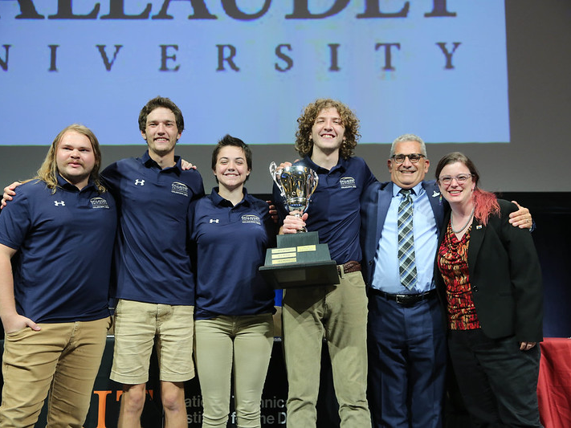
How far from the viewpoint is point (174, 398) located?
8.80 feet

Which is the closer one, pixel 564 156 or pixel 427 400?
pixel 427 400

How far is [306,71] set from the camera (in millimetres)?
4252

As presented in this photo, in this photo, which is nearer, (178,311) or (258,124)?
(178,311)

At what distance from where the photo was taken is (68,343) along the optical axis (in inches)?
99.8

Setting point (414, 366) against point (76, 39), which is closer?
point (414, 366)

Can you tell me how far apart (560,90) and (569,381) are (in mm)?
2490

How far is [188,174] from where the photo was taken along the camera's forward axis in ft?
9.85

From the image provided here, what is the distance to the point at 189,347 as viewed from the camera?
273 centimetres

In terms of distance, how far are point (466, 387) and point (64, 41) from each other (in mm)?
4003

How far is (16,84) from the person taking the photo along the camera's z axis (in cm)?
423

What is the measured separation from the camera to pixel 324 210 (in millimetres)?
2806

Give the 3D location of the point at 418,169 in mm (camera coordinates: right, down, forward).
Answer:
(778, -259, 2937)

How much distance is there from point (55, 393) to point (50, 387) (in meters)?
0.13

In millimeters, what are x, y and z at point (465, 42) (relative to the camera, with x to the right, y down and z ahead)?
(1505, -1430, 4180)

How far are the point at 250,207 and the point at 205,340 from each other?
2.54 ft

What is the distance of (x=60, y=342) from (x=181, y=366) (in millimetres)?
616

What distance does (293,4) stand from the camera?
4300 mm

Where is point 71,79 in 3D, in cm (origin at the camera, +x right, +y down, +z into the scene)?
(-179, -113, 423)

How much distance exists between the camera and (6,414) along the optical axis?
238cm

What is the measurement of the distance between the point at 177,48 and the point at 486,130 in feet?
8.80
